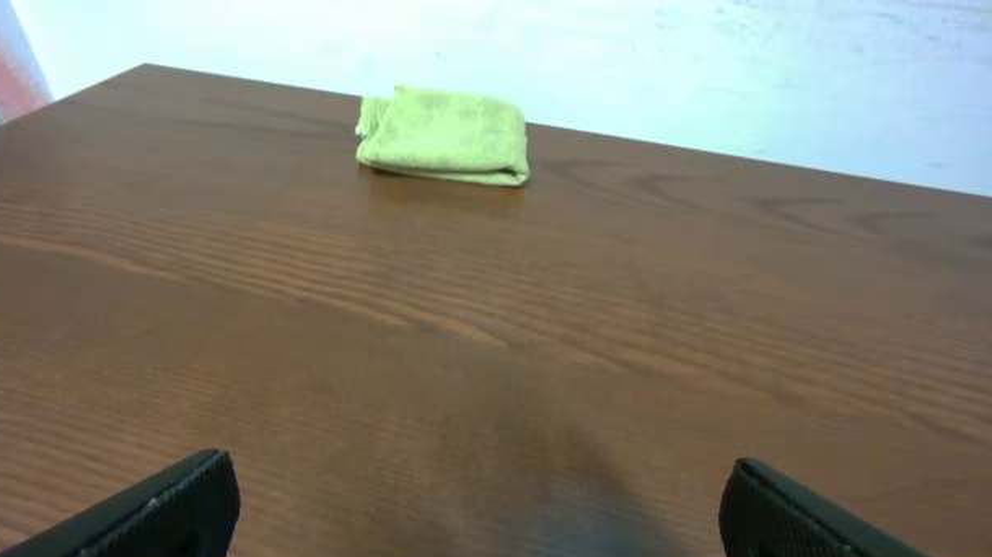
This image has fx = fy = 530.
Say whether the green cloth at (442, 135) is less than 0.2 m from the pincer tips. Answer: no
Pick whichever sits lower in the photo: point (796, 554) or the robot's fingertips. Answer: point (796, 554)
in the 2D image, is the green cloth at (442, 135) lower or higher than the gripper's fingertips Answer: higher
